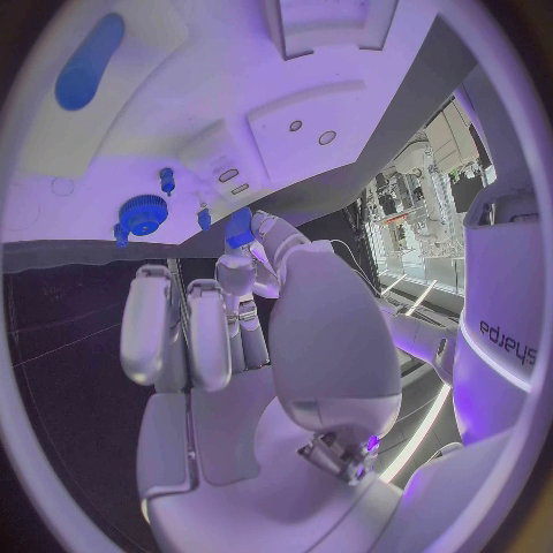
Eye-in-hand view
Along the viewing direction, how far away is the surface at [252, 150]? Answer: 14.1 cm
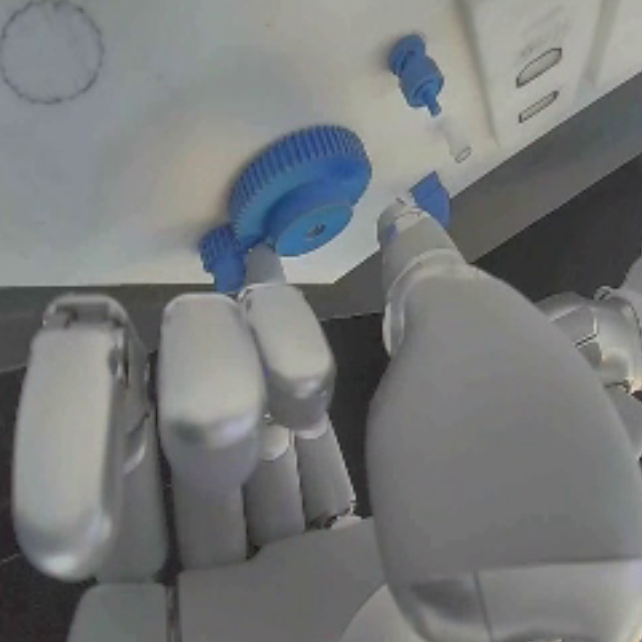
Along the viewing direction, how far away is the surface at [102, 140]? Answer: 8.8 cm
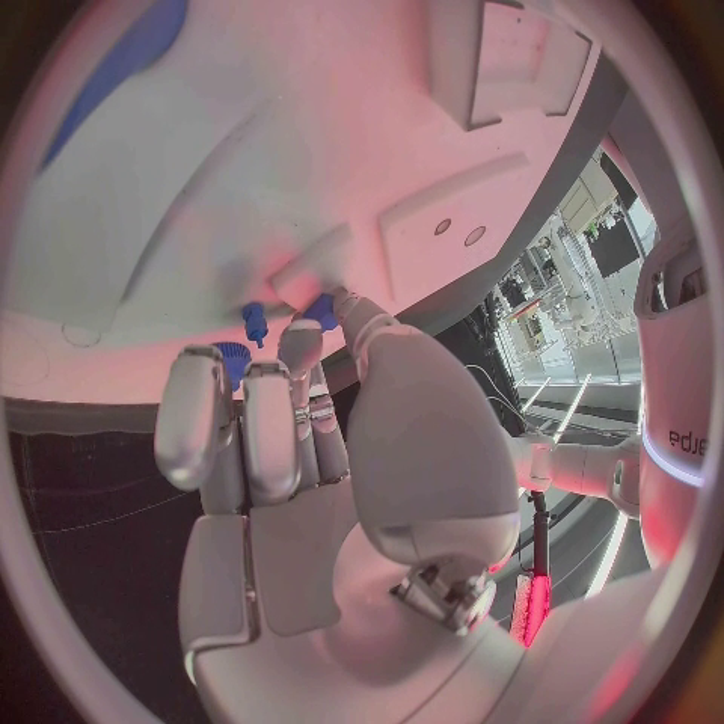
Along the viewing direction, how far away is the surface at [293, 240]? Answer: 8.8 cm
